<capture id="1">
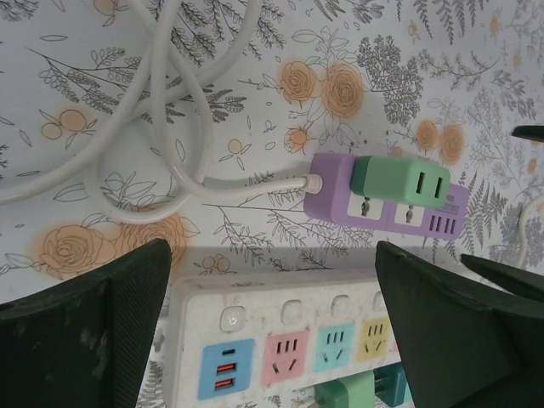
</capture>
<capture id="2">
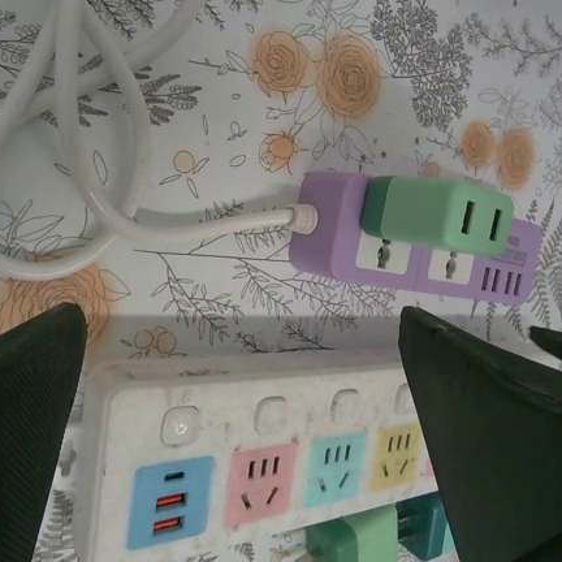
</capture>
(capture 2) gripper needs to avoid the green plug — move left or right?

left

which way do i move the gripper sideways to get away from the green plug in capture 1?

left

